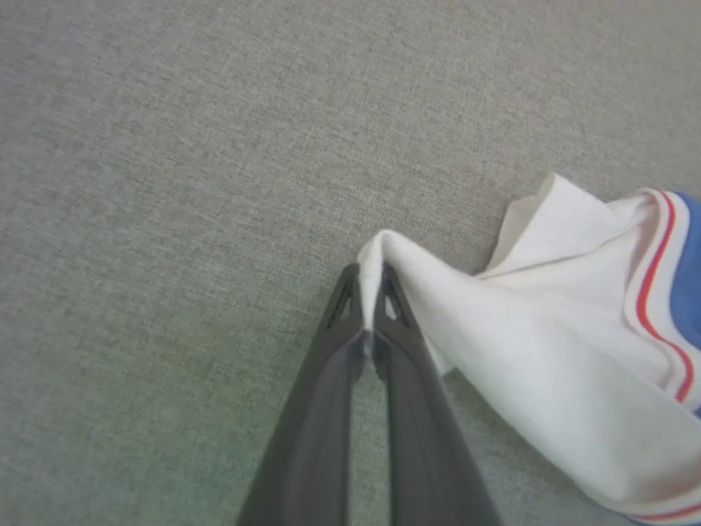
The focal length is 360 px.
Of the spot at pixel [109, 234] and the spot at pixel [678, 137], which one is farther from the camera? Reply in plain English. My answer is the spot at pixel [678, 137].
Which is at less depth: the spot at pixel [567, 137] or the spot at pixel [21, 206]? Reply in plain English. It's the spot at pixel [21, 206].
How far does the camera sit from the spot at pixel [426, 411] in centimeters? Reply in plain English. Roughly 6.4 cm from the viewpoint.
